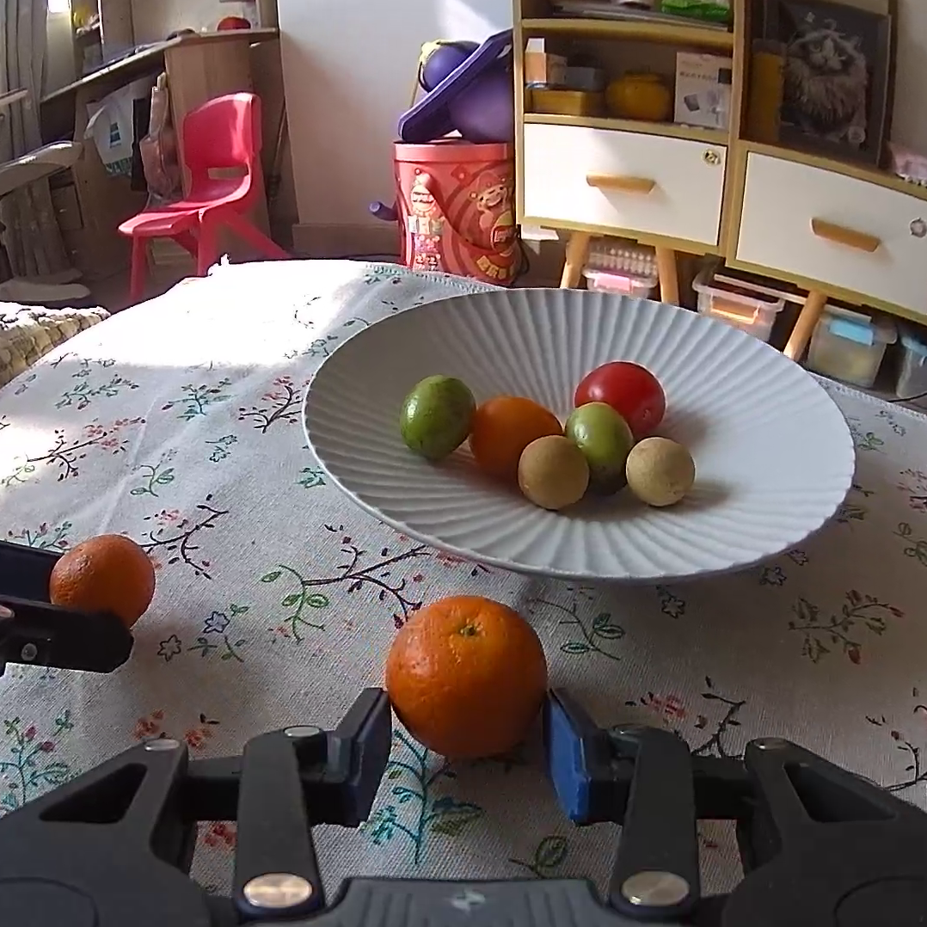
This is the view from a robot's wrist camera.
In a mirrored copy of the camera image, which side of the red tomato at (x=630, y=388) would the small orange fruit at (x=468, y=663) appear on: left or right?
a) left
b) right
b
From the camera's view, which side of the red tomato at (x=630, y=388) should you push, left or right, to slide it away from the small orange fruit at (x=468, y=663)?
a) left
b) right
a
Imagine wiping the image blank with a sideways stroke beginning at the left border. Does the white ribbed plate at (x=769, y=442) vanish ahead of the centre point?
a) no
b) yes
a
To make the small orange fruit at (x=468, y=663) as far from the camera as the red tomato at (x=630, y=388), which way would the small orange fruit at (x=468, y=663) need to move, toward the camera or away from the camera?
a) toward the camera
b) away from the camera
b
